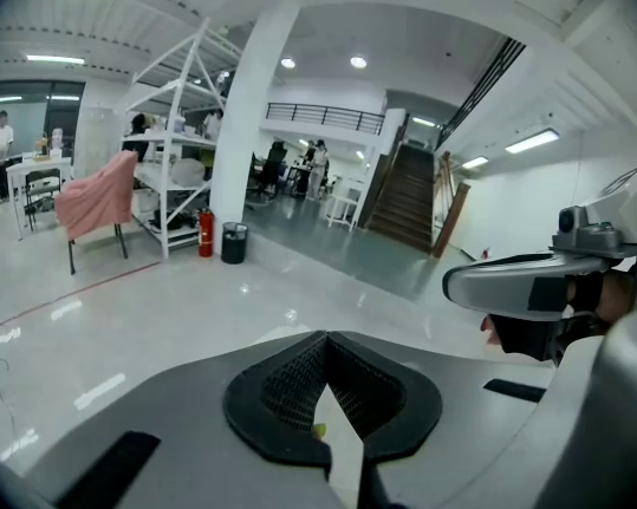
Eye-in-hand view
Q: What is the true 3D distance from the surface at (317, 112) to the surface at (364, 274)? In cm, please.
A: I get 712.2cm.
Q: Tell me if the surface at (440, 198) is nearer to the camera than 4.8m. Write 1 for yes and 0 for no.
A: 1
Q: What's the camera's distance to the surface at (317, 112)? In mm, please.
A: Roughly 5747mm from the viewpoint.
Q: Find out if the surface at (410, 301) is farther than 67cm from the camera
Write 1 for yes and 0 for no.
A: 1
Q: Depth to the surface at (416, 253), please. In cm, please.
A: Looks like 244.3cm.
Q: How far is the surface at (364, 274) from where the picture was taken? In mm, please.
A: About 1410mm from the camera.
